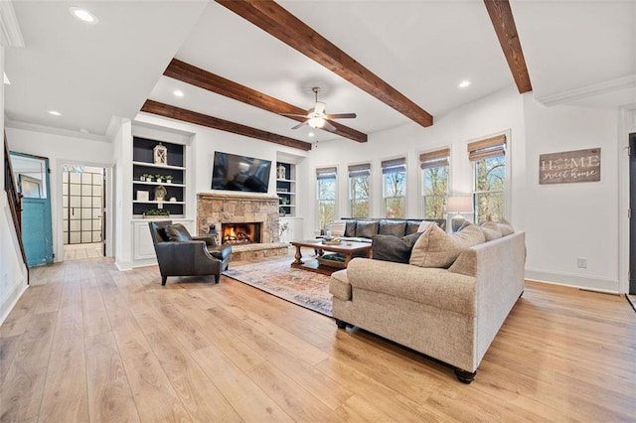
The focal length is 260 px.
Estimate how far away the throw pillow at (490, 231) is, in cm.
235.7
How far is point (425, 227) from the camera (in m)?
4.90
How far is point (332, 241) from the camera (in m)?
4.60
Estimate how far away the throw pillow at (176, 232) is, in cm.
380.4
